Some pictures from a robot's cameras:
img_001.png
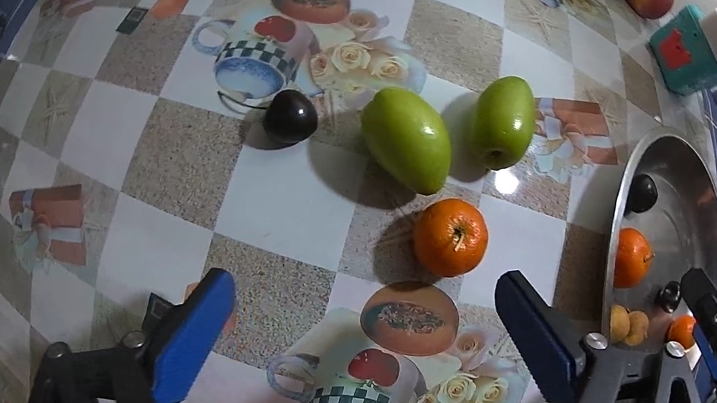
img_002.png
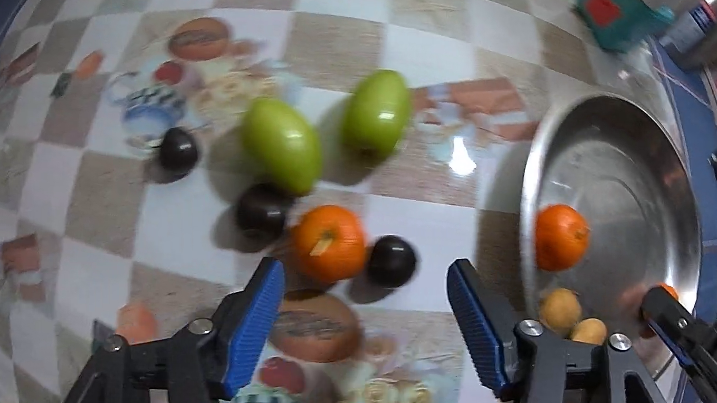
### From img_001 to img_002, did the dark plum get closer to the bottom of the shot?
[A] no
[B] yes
B

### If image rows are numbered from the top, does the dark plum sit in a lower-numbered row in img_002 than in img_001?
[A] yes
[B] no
B

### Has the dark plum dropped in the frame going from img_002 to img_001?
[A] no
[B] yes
A

